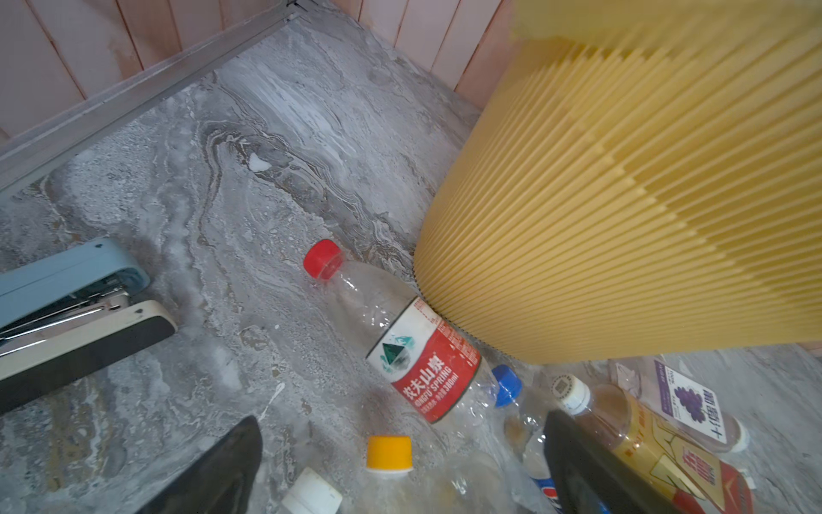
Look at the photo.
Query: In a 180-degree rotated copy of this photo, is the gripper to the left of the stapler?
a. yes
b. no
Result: a
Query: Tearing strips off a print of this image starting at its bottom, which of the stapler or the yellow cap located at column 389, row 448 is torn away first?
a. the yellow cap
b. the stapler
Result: a
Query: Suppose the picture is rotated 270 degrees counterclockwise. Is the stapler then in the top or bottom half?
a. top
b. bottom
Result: a
